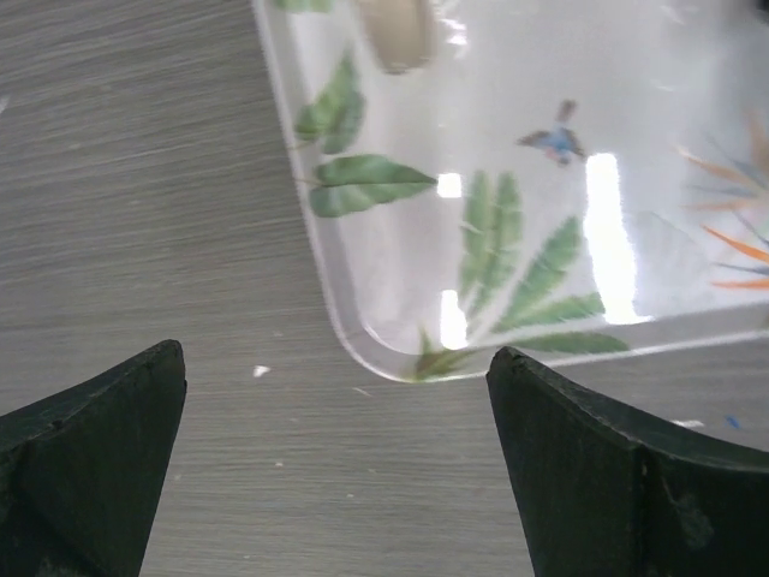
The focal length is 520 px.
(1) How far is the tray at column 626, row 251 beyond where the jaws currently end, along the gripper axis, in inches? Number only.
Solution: 3.9
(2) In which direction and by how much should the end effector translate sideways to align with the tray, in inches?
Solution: right 5.6
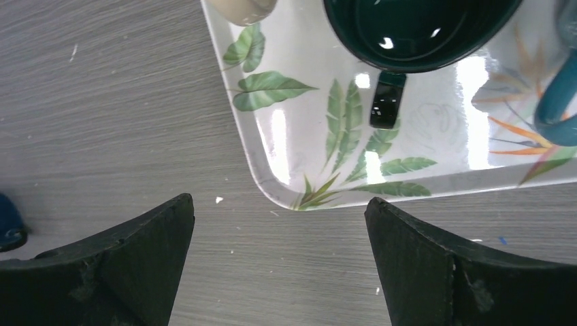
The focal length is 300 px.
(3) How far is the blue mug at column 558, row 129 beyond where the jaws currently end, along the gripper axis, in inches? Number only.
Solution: 0.6
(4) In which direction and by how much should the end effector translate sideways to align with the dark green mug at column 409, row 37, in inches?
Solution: right 3.6
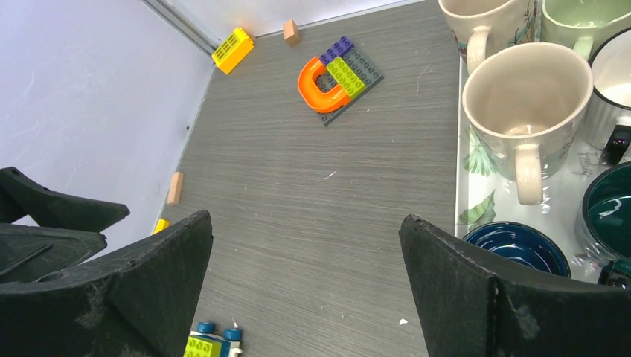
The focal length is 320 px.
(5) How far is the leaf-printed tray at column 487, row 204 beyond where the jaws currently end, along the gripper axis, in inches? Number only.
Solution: 5.6
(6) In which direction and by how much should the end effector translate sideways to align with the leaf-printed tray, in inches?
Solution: right 8.4
